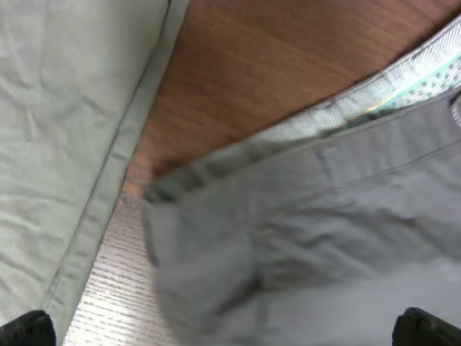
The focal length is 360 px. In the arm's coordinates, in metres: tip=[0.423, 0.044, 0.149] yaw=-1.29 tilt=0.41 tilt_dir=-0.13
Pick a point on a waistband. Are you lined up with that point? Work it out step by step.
Waistband: at (198, 210)
Going straight down, the gripper lands at: (186, 230)
Gap right in the image ~ 0.008 m
Gap up in the image ~ 0.013 m
Image right, in the arm's axes = (cos(yaw), sin(yaw)) = (cos(-1.29), sin(-1.29)) = (0.277, -0.961)
Image up, in the arm's axes = (-sin(yaw), cos(yaw)) = (0.961, 0.277)
Move = gap right * image right + gap up * image up = 0.008 * (0.277, -0.961) + 0.013 * (0.961, 0.277) = (0.015, -0.004) m
New position = tip + move = (0.423, 0.044) + (0.015, -0.004) = (0.438, 0.040) m
Length of the move = sqrt(0.015**2 + (-0.004)**2) = 0.016 m
Lined up (within 0.02 m)? 0.016 < 0.02, so yes
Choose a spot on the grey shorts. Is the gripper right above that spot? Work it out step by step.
Grey shorts: at (330, 228)
Going straight down, the gripper lands at: (186, 230)
Gap right in the image ~ 0.105 m
Gap up in the image ~ -0.001 m
Image right, in the arm's axes = (cos(yaw), sin(yaw)) = (cos(-1.29), sin(-1.29)) = (0.277, -0.961)
Image up, in the arm's axes = (-sin(yaw), cos(yaw)) = (0.961, 0.277)
Move = gap right * image right + gap up * image up = 0.105 * (0.277, -0.961) + (-0.001) * (0.961, 0.277) = (0.028, -0.101) m
New position = tip + move = (0.423, 0.044) + (0.028, -0.101) = (0.451, -0.057) m
Length of the move = sqrt(0.028**2 + (-0.101)**2) = 0.105 m
Lined up (within 0.02 m)? 0.105 >= 0.02, so no
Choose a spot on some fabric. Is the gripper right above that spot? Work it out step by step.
Fabric: at (3, 78)
Going straight down, the gripper lands at: (186, 230)
Gap right in the image ~ -0.109 m
Gap up in the image ~ 0.095 m
Image right, in the arm's axes = (cos(yaw), sin(yaw)) = (cos(-1.29), sin(-1.29)) = (0.277, -0.961)
Image up, in the arm's axes = (-sin(yaw), cos(yaw)) = (0.961, 0.277)
Move = gap right * image right + gap up * image up = -0.109 * (0.277, -0.961) + 0.095 * (0.961, 0.277) = (0.061, 0.131) m
New position = tip + move = (0.423, 0.044) + (0.061, 0.131) = (0.484, 0.175) m
Length of the move = sqrt(0.061**2 + 0.131**2) = 0.145 m
Lined up (within 0.02 m)? 0.145 >= 0.02, so no
